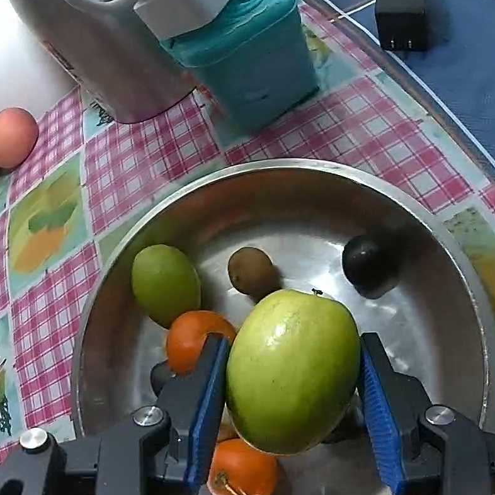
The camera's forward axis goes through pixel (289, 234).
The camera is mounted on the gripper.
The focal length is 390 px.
Q: What are the camera-frame x, y, z coordinates of the black charger, in cm? The axes are x right, y up, z backward.
A: (8.0, 17.0, -22.9)
Q: Please state where the green apple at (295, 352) is relative to the camera as three numbers (x, y, z) in cm, using axes x right, y up, z backward.
A: (0.2, -2.7, -9.4)
